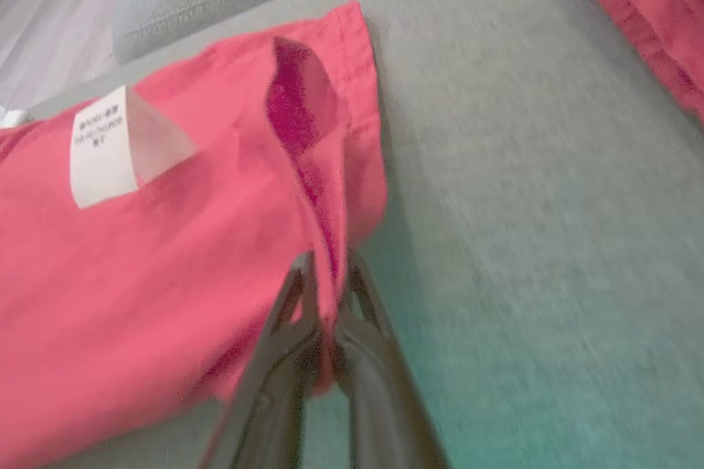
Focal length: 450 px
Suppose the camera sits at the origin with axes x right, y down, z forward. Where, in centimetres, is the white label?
(-6.5, -1.4, 13.3)

